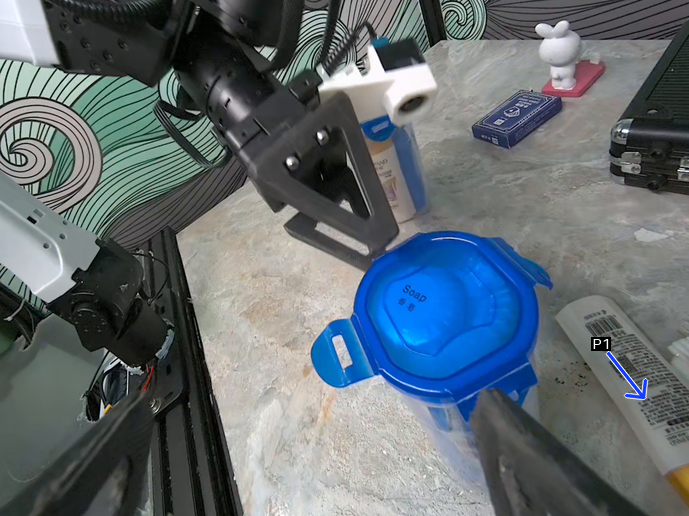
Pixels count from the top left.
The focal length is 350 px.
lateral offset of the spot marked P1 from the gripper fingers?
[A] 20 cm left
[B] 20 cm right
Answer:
B
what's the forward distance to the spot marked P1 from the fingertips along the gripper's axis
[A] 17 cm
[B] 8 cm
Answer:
B
